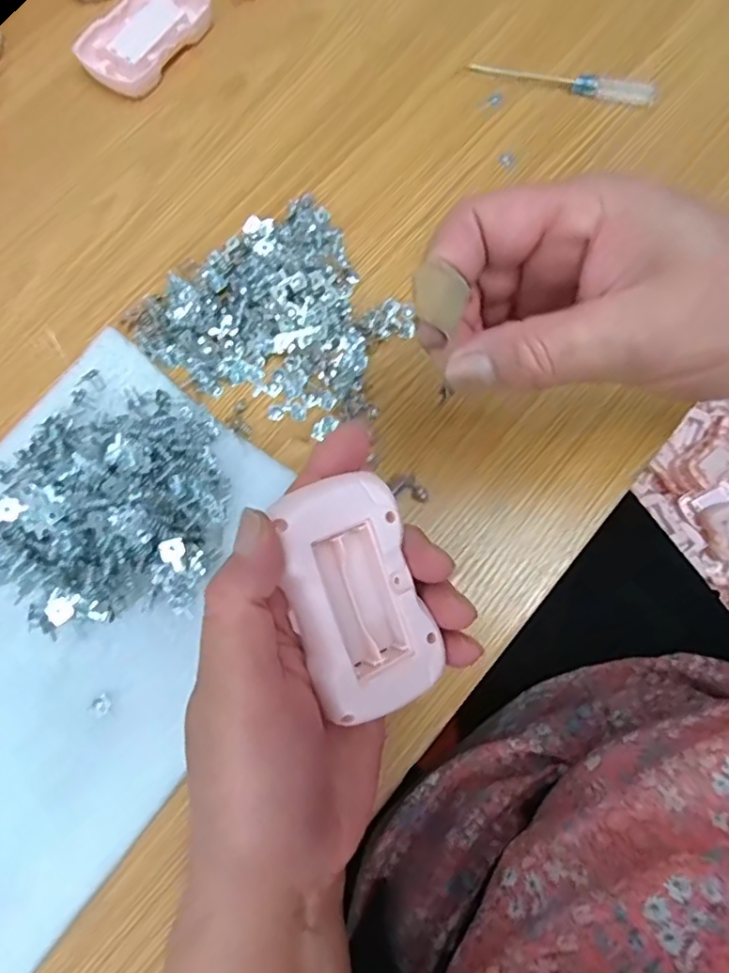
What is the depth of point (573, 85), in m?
0.358
